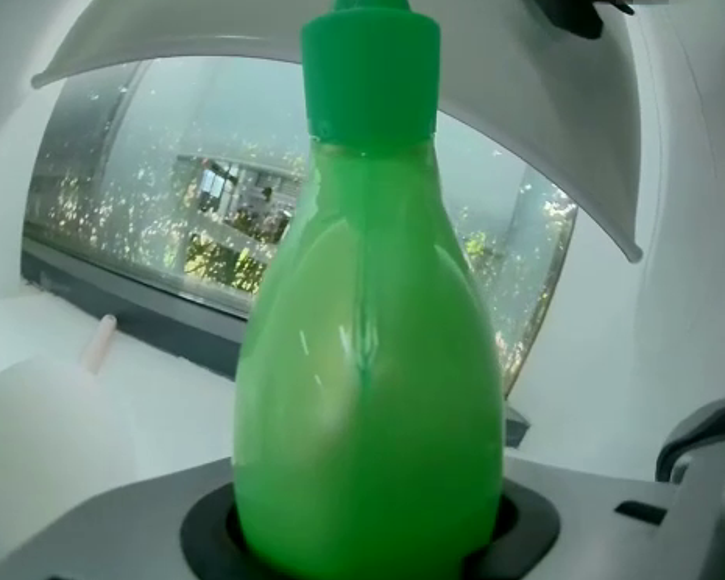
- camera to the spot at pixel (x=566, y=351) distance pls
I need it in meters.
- Depth: 0.270m.
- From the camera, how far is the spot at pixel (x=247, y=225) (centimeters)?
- About 39.3cm from the camera.
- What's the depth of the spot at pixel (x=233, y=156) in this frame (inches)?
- Close to 15.2in.
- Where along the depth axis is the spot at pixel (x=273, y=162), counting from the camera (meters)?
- About 0.389m from the camera.
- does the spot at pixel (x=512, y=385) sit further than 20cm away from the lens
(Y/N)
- Y
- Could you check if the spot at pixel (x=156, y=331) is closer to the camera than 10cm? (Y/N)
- N
